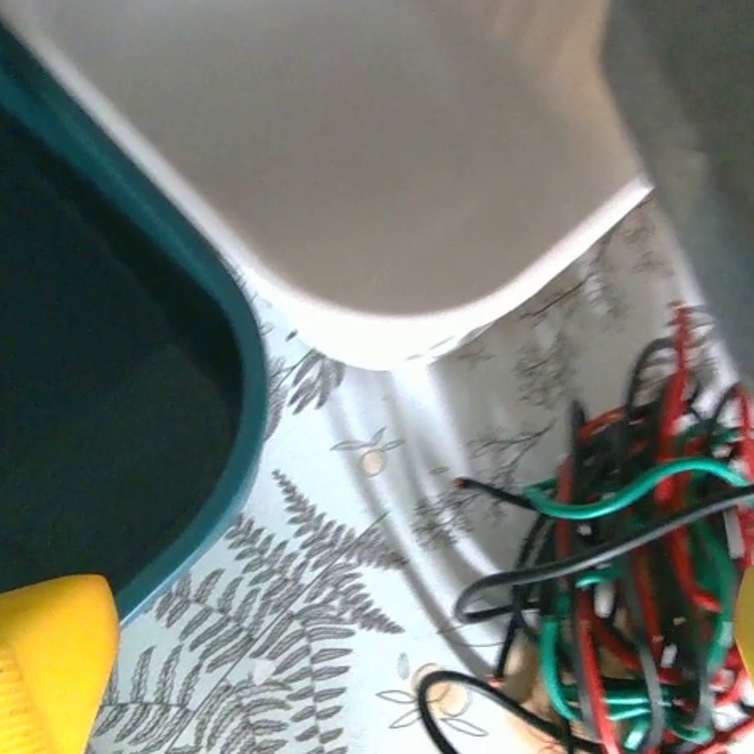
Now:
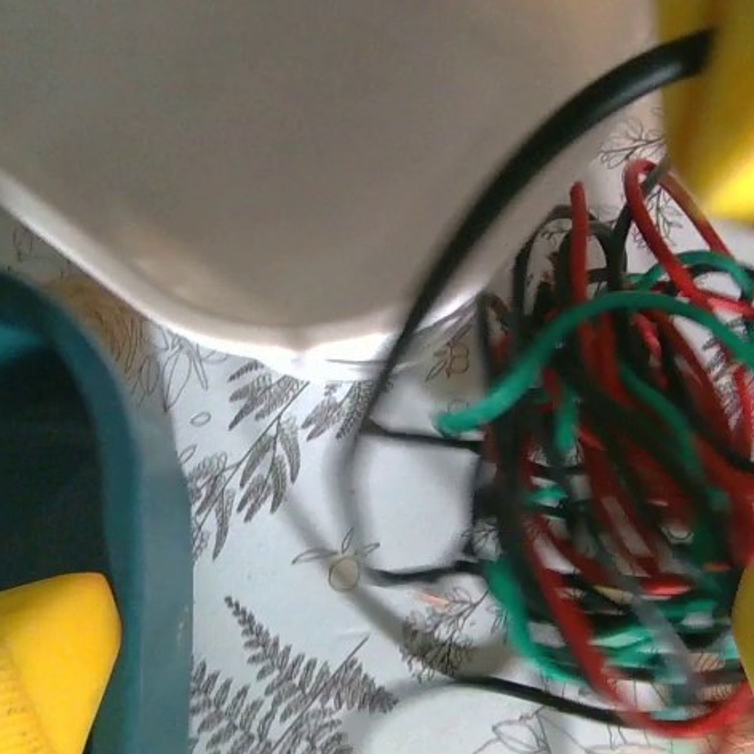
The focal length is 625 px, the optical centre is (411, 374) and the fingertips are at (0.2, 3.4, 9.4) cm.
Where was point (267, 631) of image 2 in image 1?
[306, 500]
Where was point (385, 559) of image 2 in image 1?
[407, 454]
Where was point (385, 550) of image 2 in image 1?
[410, 446]
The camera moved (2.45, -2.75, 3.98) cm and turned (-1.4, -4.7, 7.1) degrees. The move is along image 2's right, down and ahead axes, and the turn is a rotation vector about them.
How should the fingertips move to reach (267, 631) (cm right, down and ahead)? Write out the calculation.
Match in image 1: (306, 500)
Lens distortion: small
Without the rotation = (306, 500) rotated by (1.4, 4.7, -7.1) degrees = (374, 492)
Disparity in y = 492 - 631 = -139 px
Pixels from centre = 492 - 374 = 118 px
Depth = (focal length * move down - pixels from centre * move ahead) / disparity = (625 * (-2.75) - 118 * 3.98) / (-139) = (-1718.75 - 469.64) / (-139) = -2188.39 / (-139) = 15.7 cm
Right of the camera = (x - centre x) * depth / focal length = (267 - 411) * 15.7 / 625 = -3.6 cm
Down from the camera = (y - centre y) * depth / focal length = (631 - 374) * 15.7 / 625 = 6.5 cm
From the fingertips = (right, down, depth) - fingertips = (-3.6, 6.5, 15.7) - (0.2, 3.4, 9.4) = (-3.8, 3.1, 6.3) cm
If I closed now, would that point be between the fingertips? no
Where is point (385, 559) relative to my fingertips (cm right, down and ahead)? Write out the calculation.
Match in image 1: (407, 454)
Lens distortion: small
Without the rotation = (407, 454) rotated by (1.4, 4.7, -7.1) degrees = (467, 436)
Disparity in y = 436 - 559 = -123 px
Pixels from centre = 436 - 374 = 62 px
Depth = (focal length * move down - pixels from centre * move ahead) / disparity = (625 * (-2.75) - 62 * 3.98) / (-123) = (-1718.75 - 246.76) / (-123) = -1965.51 / (-123) = 16.0 cm
Right of the camera = (x - centre x) * depth / focal length = (385 - 411) * 16.0 / 625 = -0.7 cm
Down from the camera = (y - centre y) * depth / focal length = (559 - 374) * 16.0 / 625 = 4.7 cm
From the fingertips = (right, down, depth) - fingertips = (-0.7, 4.7, 16.0) - (0.2, 3.4, 9.4) = (-0.9, 1.3, 6.6) cm
If I closed now, would that point be between the fingertips? no
